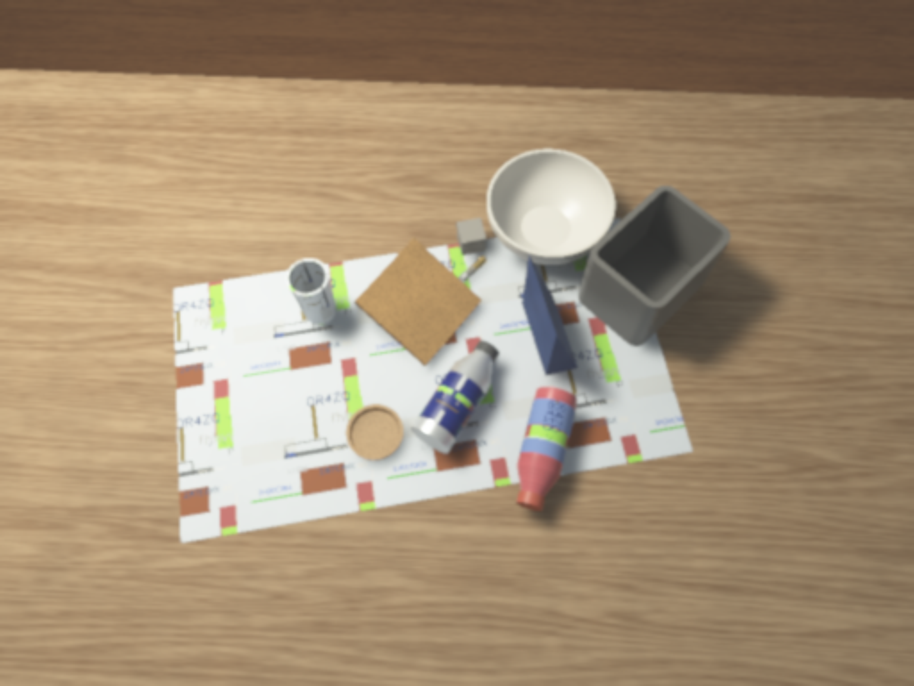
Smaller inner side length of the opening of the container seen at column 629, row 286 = 93mm
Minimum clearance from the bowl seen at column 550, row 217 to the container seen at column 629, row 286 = 14mm
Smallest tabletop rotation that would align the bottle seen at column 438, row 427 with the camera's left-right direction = 58°
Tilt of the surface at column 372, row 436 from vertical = 90°
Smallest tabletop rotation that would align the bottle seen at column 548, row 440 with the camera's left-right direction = 74°
